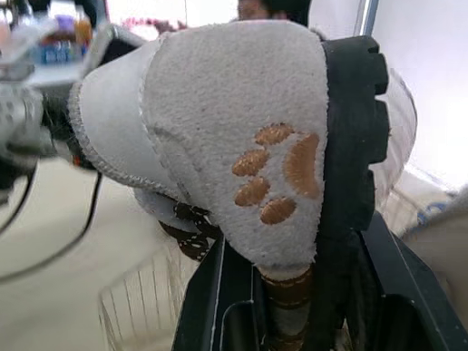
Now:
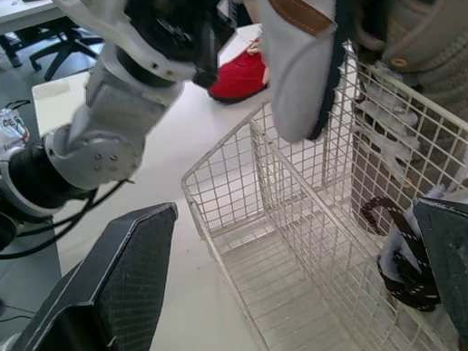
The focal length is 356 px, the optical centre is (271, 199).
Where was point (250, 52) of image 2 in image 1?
hidden
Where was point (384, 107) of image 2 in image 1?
hidden
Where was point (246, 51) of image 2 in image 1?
hidden
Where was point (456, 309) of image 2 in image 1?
on the gripper
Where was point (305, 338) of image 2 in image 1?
out of view
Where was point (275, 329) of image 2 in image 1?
out of view
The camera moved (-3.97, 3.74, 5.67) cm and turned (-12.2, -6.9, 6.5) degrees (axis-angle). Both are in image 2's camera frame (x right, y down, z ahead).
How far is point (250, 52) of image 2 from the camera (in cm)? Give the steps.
Same point in image 1: hidden, so can't triangulate
Depth by eye: about 53.7 cm
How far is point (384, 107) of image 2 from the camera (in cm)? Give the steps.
Same point in image 1: hidden, so can't triangulate
Depth by eye: about 23.5 cm
